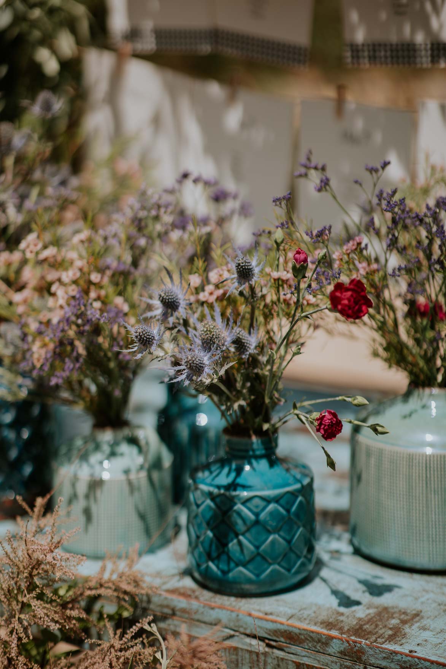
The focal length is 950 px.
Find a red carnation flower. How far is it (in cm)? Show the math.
Position in the image: (350, 300)
Endpoints: (334, 286), (367, 313)
Span in pixels = √((367 − 334)² + (313 − 286)²) = 43 px
Actual span ≈ 3.1 cm
Distance = focal length × actual span / span in pixels = 950 × 3.1 / 43 = 68.5 cm
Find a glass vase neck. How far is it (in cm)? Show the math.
Position in the image: (250, 446)
Endpoints: (226, 446), (276, 445)
Span in pixels = √((276 − 226)² + (446 − 445)²) = 50 px
Actual span ≈ 4.5 cm
Distance = focal length × actual span / span in pixels = 950 × 4.5 / 50 = 85.5 cm
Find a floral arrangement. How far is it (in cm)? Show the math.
Position in the image: (247, 332)
Endpoints: (129, 328), (365, 314)
Span in pixels = √((365 − 129)² + (328 − 314)²) = 236 px
Actual span ≈ 20.1 cm
Distance = focal length × actual span / span in pixels = 950 × 20.1 / 236 = 80.9 cm
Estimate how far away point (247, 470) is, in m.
0.82
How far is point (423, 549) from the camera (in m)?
0.84
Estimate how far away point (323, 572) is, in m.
0.87
